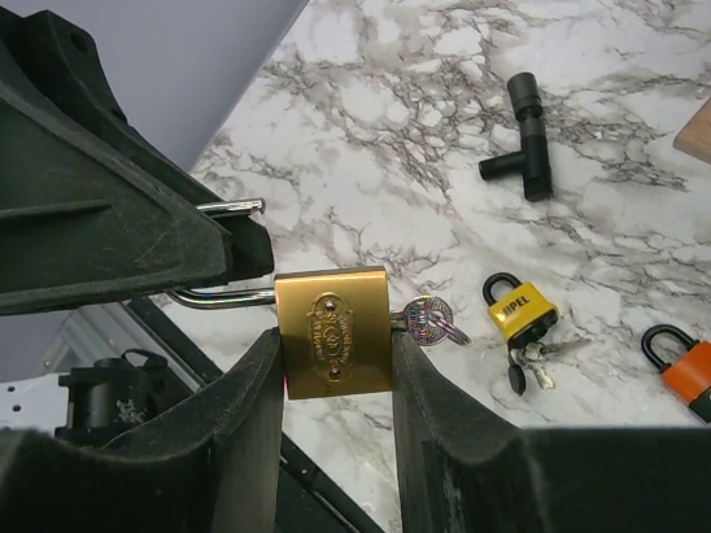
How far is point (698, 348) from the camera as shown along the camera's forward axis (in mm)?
353

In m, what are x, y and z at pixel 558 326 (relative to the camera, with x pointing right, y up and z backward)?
(0.169, -0.050, -0.420)

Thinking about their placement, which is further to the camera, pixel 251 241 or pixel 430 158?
pixel 430 158

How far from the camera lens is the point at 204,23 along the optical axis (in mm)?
685

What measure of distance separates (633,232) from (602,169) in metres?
0.067

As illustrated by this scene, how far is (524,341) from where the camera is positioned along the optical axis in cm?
41.2

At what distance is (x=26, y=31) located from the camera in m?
0.170

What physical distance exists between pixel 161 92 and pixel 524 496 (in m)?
0.740

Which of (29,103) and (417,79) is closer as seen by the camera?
(29,103)

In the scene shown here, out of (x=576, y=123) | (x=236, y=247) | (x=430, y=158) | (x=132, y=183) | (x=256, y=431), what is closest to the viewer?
(x=256, y=431)

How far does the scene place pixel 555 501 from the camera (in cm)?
3.6

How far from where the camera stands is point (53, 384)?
436 millimetres

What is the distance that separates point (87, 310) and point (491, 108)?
596mm

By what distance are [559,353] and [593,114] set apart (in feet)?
0.742

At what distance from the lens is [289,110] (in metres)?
0.662

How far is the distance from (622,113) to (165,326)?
1.814 feet

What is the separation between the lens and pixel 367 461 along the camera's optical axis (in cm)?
45.5

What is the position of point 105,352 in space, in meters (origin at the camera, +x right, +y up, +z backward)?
(-0.330, -0.113, -0.672)

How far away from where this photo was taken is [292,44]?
70.5 cm

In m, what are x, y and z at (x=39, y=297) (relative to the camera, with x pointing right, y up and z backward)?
(-0.078, -0.008, -0.126)

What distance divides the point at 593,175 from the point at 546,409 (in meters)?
0.209

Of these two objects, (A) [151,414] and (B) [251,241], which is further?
(A) [151,414]

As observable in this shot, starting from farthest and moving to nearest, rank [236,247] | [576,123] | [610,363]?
[576,123] → [610,363] → [236,247]
